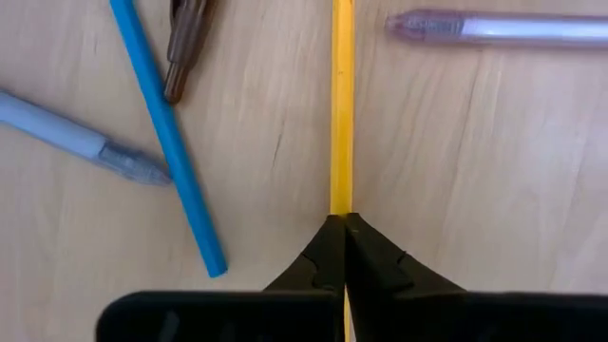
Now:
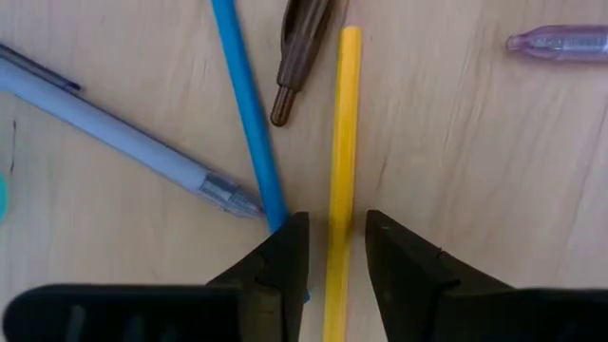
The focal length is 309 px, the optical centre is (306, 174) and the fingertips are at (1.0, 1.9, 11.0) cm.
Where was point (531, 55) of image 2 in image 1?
[406, 36]
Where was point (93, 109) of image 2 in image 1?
out of view
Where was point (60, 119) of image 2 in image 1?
out of view
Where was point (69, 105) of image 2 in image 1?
out of view
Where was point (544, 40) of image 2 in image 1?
[416, 22]
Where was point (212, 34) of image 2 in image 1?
[103, 7]
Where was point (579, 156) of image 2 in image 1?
[452, 131]
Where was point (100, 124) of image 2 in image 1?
out of view
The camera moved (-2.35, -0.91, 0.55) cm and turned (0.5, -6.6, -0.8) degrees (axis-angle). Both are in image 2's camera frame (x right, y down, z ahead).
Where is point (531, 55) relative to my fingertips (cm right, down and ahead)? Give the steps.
Match in image 1: (406, 36)
Lens distortion: small
With the camera's turn undone = (406, 36) rotated by (-0.5, 6.6, 0.8) degrees = (449, 35)
Disparity in x = 449 - 531 = -82 px
Pixels from centre = 449 - 306 = 143 px
Depth = (focal length * move right - pixels from centre * move ahead) / disparity = (309 * (-2.35) - 143 * 0.55) / (-82) = (-726.15 - 78.65) / (-82) = -804.8 / (-82) = 9.8 cm
Right of the camera = (x - centre x) * depth / focal length = (531 - 306) * 9.8 / 309 = 7.1 cm
Down from the camera = (y - centre y) * depth / focal length = (55 - 174) * 9.8 / 309 = -3.8 cm
From the fingertips = (right, down, depth) - fingertips = (7.1, -3.8, 9.8) - (1.0, 1.9, 11.0) = (6.1, -5.7, -1.2) cm
Between the fingers? no
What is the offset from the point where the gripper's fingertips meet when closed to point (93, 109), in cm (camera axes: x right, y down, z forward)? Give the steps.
Match in image 1: out of view, so can't triangulate
Depth: about 10.6 cm
Right of the camera = (x - centre x) * depth / focal length = (93 - 306) * 10.6 / 309 = -7.3 cm
Down from the camera = (y - centre y) * depth / focal length = (109 - 174) * 10.6 / 309 = -2.2 cm
From the fingertips = (right, down, depth) - fingertips = (-7.3, -2.2, 10.6) - (1.0, 1.9, 11.0) = (-8.3, -4.1, -0.4) cm
Between the fingers? no
